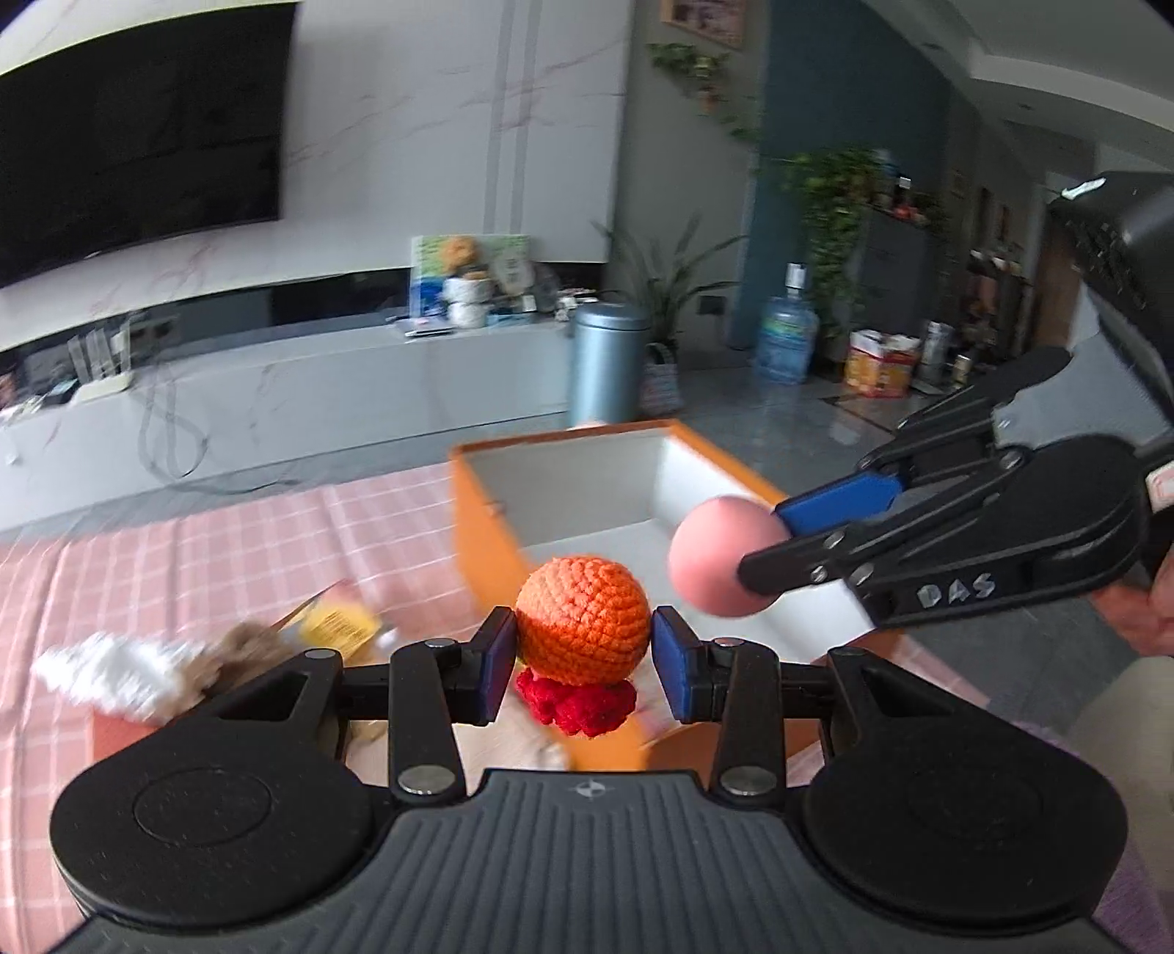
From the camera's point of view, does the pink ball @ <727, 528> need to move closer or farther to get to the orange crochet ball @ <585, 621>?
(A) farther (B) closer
B
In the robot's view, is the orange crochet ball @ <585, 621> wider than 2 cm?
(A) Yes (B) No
A
